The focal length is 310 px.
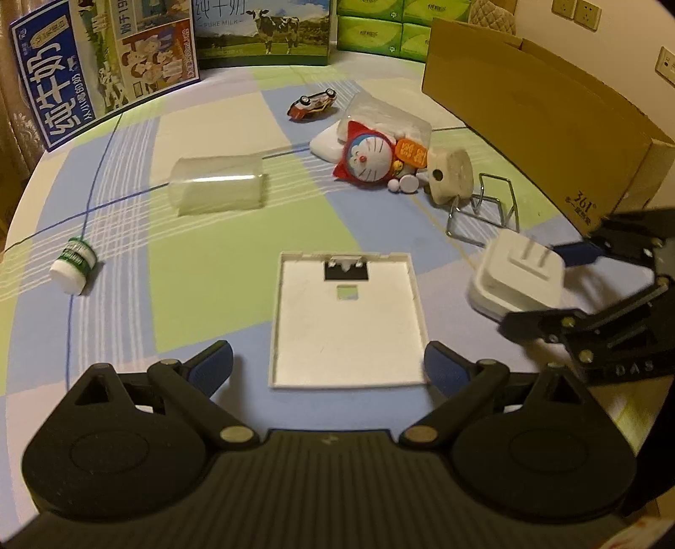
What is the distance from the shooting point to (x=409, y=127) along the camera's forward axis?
0.278m

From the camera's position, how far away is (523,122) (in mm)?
266

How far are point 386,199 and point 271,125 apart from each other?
0.169 m

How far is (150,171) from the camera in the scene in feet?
0.890

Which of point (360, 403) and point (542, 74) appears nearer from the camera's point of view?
point (360, 403)

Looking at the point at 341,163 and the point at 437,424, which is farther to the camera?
the point at 341,163

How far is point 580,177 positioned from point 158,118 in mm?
500

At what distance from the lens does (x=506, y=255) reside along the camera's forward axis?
17.3 cm

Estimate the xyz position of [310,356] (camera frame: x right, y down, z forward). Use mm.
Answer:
(-10, 48, 165)

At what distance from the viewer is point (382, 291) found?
19.3 cm

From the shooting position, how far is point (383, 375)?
158 mm

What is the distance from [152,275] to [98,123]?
349mm

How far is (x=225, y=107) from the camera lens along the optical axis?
35.5 cm

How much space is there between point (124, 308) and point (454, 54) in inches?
17.78

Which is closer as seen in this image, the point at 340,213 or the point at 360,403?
the point at 360,403

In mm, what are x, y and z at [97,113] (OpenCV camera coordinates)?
(-345, -230, 331)

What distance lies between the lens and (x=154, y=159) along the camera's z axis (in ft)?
0.928

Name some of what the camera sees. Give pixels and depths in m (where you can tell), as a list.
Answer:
- toy car (312, 104): 0.314 m
- small white bottle (74, 266): 0.167 m
- flat white square plate (346, 321): 0.179 m
- Doraemon toy (367, 156): 0.234 m
- open cardboard box (527, 106): 0.250 m
- wire rack (485, 216)
